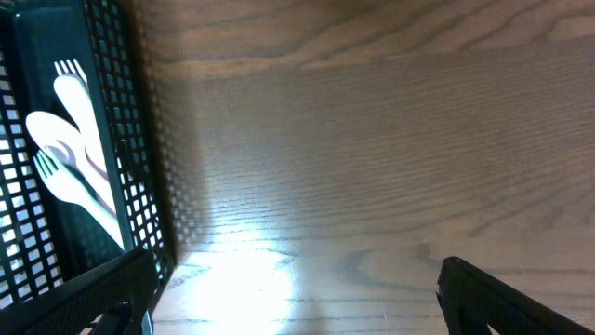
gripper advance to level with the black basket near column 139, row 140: 17.0 cm
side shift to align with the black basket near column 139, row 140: left: 13.4 cm
